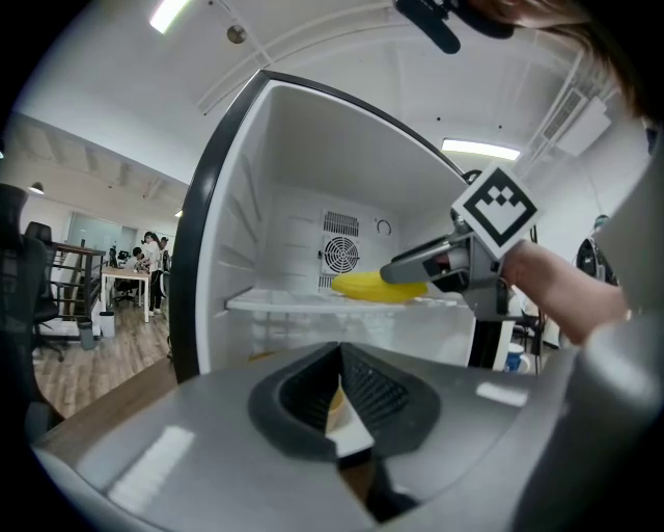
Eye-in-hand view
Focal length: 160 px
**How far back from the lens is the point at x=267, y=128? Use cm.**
14.2 centimeters

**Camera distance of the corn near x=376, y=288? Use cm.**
22.2 centimeters

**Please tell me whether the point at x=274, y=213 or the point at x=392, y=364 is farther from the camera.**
the point at x=274, y=213

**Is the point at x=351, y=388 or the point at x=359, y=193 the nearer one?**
the point at x=351, y=388

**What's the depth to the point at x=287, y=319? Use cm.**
30.8 centimeters

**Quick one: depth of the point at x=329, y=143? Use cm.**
20.6 centimeters

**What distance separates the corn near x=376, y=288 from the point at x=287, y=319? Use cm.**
19.6 centimeters

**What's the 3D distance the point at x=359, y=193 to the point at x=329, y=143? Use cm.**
15.5 centimeters

